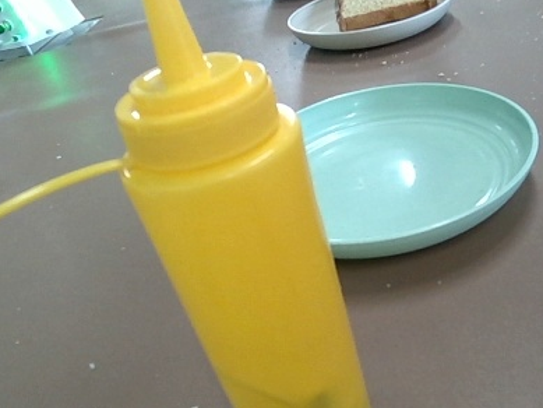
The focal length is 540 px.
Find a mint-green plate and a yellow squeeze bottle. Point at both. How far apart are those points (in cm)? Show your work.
Mint-green plate: at (412, 161), depth: about 36.8 cm
Yellow squeeze bottle: at (217, 182), depth: about 11.9 cm
Offset in the image plane: about 8.2 cm
Depth offset = 36.8 - 11.9 = 24.9 cm
Straight-line distance = sqrt(offset in the image plane^2 + depth offset^2) = sqrt(8.2^2 + 24.9^2) = 26.2 cm
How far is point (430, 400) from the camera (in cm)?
22.2
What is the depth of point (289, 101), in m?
0.513
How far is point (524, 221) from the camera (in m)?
0.303
